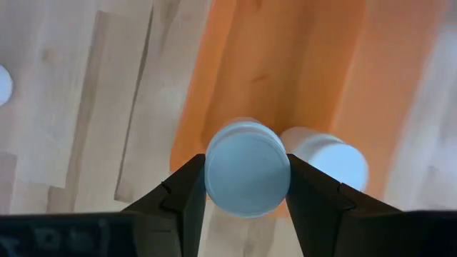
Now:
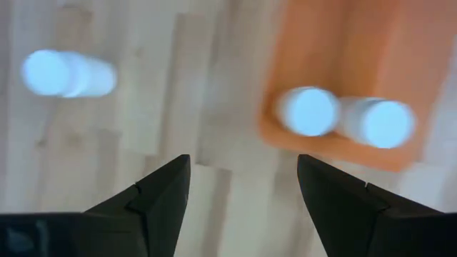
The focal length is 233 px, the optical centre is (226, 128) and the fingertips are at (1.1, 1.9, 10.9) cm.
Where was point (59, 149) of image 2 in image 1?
out of view
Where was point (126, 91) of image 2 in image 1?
[26, 104]
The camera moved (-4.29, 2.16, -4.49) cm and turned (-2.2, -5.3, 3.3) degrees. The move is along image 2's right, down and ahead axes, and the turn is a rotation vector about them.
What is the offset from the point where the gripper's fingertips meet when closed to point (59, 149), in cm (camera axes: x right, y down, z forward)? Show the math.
In image 1: out of view, so can't triangulate
Depth by eye ≈ 27.2 cm
Right of the camera ≈ -19.8 cm
Down from the camera ≈ 2.6 cm
Offset = (right, down, depth) - fingertips = (-19.8, 2.6, 27.2) - (1.1, 1.9, 10.9) = (-20.9, 0.7, 16.3) cm
Between the fingers? no
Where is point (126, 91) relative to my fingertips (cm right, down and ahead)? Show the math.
In image 1: (26, 104)
Lens distortion: small
Without the rotation = (26, 104) rotated by (2.2, 5.3, -3.3) degrees = (59, 107)
Disparity in x = 59 - 126 = -67 px
Pixels from centre = 59 - 226 = -167 px
Depth = (focal length × move right - pixels from centre × move ahead) / disparity = (233 × (-4.29) - (-167) × (-4.49)) / (-67) = (-999.57 - 749.83) / (-67) = -1749.4 / (-67) = 26.1 cm
Right of the camera = (x - centre x) × depth / focal length = (126 - 226) × 26.1 / 233 = -11.2 cm
Down from the camera = (y - centre y) × depth / focal length = (91 - 128) × 26.1 / 233 = -4.1 cm
Offset = (right, down, depth) - fingertips = (-11.2, -4.1, 26.1) - (1.1, 1.9, 10.9) = (-12.3, -6.0, 15.2) cm
Between the fingers? no
